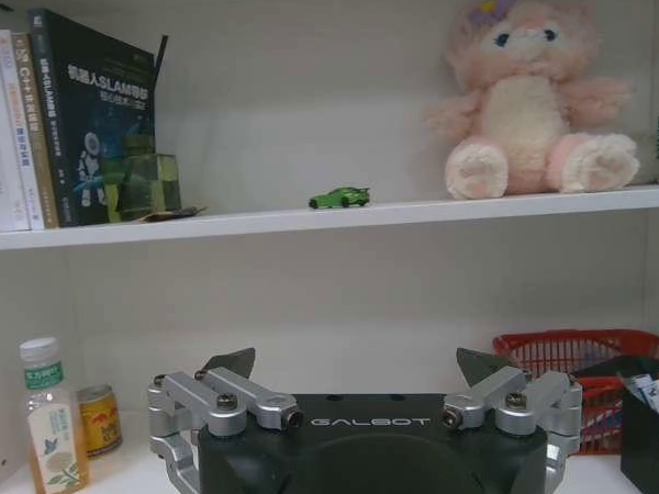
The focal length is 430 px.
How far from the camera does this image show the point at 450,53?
2.034ft

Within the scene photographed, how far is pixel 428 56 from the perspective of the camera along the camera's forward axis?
661 millimetres

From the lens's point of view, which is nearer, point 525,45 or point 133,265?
point 525,45

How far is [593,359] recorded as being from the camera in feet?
2.248

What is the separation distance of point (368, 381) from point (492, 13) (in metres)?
0.588

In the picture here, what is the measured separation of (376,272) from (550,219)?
28.9cm

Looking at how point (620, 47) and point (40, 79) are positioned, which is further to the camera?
point (620, 47)

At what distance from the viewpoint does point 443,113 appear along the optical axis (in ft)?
1.877

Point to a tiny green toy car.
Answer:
[338,197]

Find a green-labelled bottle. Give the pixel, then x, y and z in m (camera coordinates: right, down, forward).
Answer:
(49, 433), at (-0.353, 0.235, 0.539)

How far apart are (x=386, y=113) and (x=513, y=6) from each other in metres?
0.218

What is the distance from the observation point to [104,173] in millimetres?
597

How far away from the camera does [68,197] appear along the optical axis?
54.2cm

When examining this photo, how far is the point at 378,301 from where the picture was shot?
71.8cm

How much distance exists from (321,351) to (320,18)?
535mm

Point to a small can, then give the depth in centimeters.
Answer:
(98,418), 62.8 centimeters

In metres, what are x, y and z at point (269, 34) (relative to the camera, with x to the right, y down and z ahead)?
(-0.093, -0.329, 0.675)

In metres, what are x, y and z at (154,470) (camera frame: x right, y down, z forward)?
(-0.248, 0.316, 0.602)

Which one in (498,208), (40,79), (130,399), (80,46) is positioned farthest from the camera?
(130,399)

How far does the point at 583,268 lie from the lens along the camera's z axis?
26.93 inches
